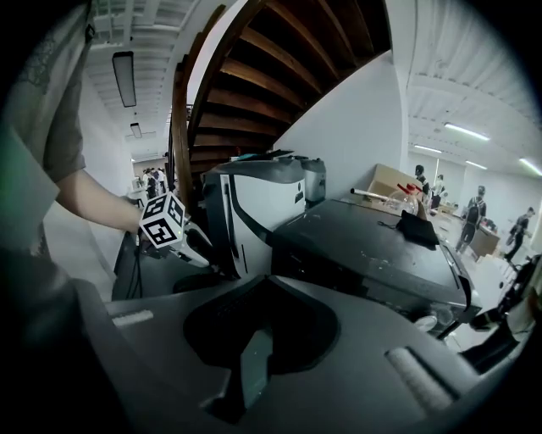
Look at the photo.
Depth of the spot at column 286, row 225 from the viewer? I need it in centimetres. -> Around 45.1 cm
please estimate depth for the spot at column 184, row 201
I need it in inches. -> Around 55.3 in
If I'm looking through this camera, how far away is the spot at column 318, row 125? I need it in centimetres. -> Around 135.2 cm
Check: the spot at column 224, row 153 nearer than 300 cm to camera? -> Yep
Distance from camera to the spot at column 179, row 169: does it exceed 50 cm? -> Yep
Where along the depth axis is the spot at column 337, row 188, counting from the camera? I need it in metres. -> Around 1.501 m
